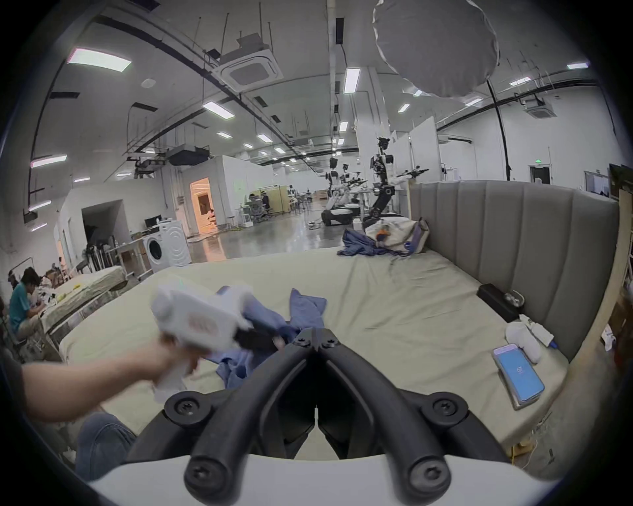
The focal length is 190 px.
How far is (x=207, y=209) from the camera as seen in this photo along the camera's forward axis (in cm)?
684.2

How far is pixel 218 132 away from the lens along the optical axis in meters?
6.206

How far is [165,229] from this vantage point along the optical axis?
94.28 inches

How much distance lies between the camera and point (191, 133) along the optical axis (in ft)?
17.485

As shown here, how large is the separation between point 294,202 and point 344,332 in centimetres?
724.1

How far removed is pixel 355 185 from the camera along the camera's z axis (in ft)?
14.022

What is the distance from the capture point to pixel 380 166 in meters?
2.377

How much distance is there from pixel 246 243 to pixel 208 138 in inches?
224.89

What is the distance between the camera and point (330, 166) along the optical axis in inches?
161.47

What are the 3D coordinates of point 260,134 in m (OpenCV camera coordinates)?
(-2.332, -4.935, 6.559)

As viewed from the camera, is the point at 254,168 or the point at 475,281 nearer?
the point at 475,281

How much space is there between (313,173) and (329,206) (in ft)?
11.581

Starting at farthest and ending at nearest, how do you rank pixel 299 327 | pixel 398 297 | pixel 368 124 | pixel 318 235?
pixel 368 124 > pixel 318 235 > pixel 398 297 > pixel 299 327

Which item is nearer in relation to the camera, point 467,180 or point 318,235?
point 467,180

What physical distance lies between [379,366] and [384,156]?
8.403 feet

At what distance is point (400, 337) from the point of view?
15.33 inches

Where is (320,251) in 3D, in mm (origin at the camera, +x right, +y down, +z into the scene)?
(22, -14, 1121)

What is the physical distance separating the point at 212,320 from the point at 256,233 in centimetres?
517.8

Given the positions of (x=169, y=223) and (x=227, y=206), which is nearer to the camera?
(x=169, y=223)

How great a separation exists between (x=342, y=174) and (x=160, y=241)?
437.9 cm

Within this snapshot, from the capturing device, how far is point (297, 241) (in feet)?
11.579

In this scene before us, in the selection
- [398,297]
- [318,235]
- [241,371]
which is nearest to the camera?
[241,371]

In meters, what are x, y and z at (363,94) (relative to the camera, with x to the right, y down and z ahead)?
(1.603, -5.402, 4.730)
